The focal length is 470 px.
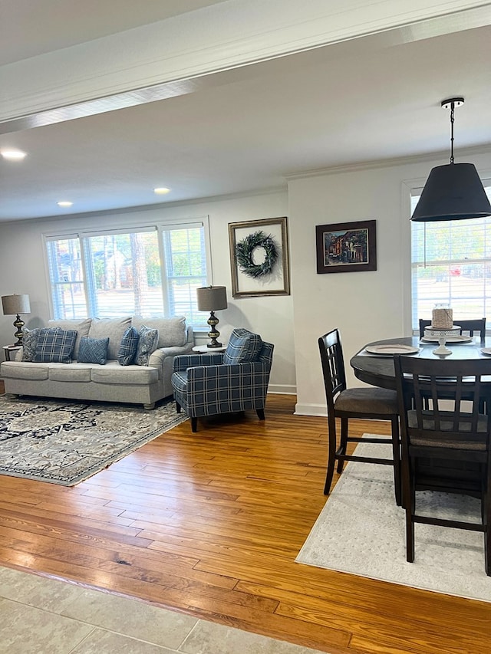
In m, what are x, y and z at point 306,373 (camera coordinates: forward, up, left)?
(4.77, -0.47, -0.62)

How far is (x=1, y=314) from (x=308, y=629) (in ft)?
23.7

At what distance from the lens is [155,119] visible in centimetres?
278

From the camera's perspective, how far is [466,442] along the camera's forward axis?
2207mm

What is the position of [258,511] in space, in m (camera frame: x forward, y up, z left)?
(2.82, -1.12, -0.08)

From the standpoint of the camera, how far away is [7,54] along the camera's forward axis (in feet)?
6.39

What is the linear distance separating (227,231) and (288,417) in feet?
8.04

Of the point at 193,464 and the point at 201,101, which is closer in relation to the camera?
the point at 201,101

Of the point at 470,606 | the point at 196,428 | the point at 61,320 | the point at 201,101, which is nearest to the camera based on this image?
the point at 470,606

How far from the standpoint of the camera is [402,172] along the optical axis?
4.18m

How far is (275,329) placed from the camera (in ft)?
18.7

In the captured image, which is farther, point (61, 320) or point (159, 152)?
point (61, 320)

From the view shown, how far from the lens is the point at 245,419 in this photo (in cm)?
471

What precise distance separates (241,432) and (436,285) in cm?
225

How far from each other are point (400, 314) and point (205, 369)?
1.89m

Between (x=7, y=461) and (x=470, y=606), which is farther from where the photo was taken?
(x=7, y=461)

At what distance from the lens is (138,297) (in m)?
6.46

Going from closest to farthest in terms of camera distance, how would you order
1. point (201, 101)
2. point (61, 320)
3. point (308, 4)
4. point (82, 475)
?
point (308, 4) → point (201, 101) → point (82, 475) → point (61, 320)

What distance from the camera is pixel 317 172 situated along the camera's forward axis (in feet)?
14.5

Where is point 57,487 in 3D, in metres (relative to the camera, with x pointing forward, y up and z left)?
(3.32, -1.14, 1.34)

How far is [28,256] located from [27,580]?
19.2ft

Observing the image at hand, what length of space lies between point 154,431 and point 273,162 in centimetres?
270

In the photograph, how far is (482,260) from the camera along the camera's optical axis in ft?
13.5
